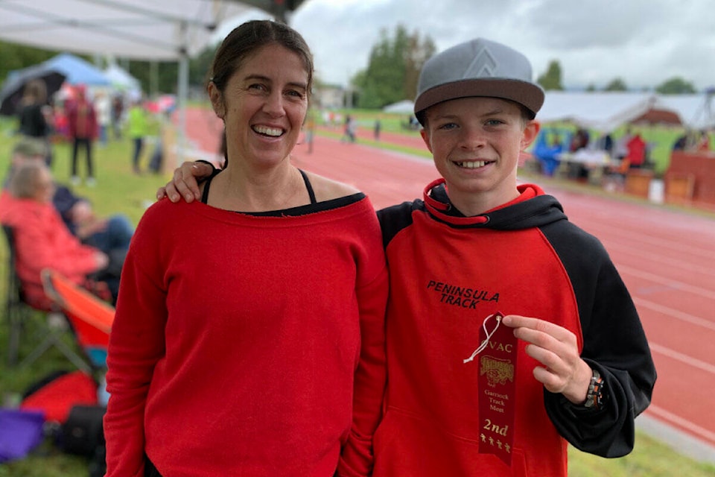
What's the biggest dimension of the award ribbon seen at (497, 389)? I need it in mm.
200

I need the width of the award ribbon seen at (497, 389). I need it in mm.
50

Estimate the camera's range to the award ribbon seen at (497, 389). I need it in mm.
1105

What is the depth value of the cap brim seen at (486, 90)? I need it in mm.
1159

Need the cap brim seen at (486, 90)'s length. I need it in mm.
185

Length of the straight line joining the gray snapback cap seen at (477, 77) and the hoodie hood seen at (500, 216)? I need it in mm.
208

